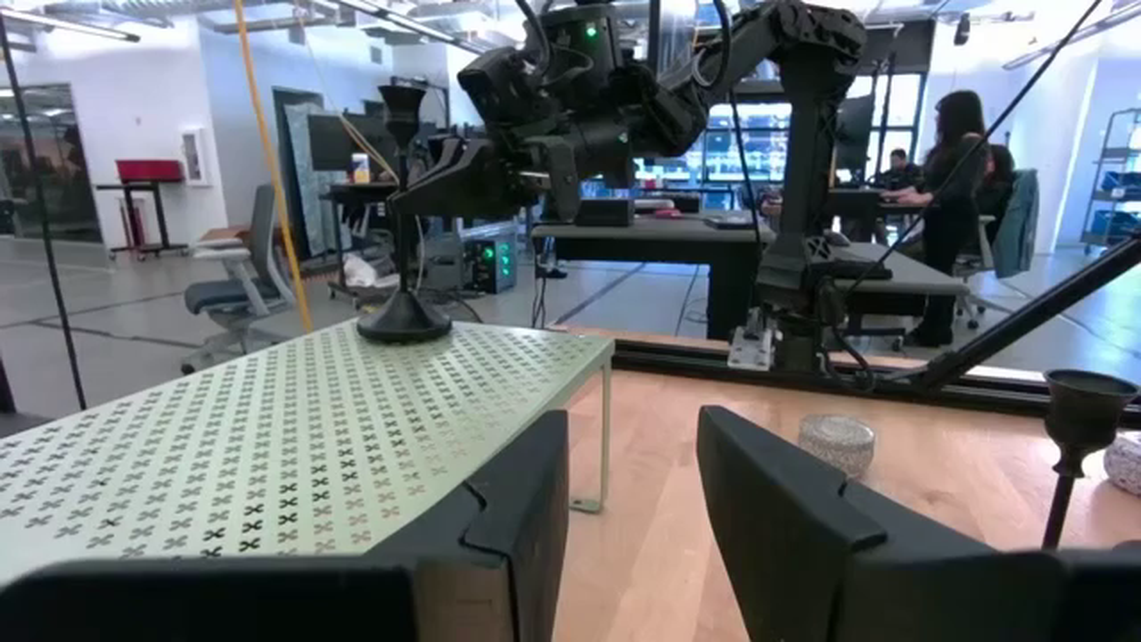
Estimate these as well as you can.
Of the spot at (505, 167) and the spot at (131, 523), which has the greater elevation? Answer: spot at (505, 167)
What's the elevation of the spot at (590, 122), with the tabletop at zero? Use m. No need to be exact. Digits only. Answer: 0.29
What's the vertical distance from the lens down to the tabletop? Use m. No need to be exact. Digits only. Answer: 0.27
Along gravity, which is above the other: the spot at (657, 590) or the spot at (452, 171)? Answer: spot at (452, 171)
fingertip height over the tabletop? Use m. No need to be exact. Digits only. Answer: 0.22
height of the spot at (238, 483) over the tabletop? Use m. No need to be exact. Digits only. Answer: 0.14
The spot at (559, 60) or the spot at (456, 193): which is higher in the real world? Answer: spot at (559, 60)
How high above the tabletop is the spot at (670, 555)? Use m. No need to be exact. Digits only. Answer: 0.00
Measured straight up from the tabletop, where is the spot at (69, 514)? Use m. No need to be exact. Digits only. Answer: 0.14
